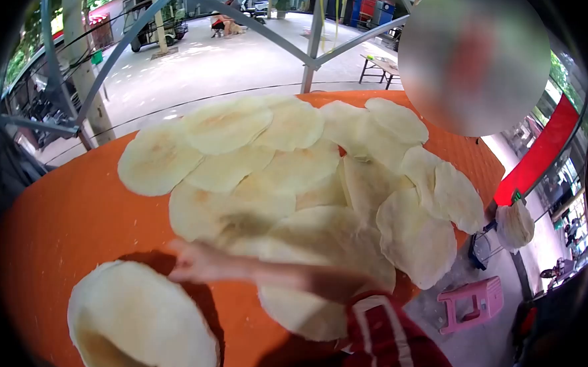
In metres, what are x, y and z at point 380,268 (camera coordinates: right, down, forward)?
(0.247, 0.243, 0.507)

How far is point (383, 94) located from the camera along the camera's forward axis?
1.157m

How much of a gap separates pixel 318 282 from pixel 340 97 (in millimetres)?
984

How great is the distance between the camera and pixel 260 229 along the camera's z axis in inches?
20.95

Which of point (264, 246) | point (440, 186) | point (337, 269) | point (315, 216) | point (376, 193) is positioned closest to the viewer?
point (337, 269)

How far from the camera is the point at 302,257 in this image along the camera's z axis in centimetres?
49.9

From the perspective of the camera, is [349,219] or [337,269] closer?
[337,269]

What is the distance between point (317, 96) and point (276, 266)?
90.9cm

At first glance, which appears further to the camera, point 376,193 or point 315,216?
point 376,193

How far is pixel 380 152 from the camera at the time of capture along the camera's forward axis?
0.780 m

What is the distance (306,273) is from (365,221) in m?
0.380

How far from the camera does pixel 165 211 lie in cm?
49.9

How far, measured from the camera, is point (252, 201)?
572 millimetres

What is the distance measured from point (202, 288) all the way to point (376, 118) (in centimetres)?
100.4

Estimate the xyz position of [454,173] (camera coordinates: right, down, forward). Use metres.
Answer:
(0.834, -0.049, 0.818)

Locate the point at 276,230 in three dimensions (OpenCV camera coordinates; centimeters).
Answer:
(-4.7, 12.6, 53.6)

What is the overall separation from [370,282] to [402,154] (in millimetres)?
699

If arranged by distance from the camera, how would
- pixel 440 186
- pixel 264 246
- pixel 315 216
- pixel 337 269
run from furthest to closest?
1. pixel 440 186
2. pixel 315 216
3. pixel 264 246
4. pixel 337 269

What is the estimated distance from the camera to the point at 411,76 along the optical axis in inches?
28.28

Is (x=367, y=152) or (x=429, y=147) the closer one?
(x=367, y=152)

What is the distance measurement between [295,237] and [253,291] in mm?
181

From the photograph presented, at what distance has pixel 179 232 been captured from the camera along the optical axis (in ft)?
1.572

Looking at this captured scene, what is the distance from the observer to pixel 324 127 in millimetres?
819
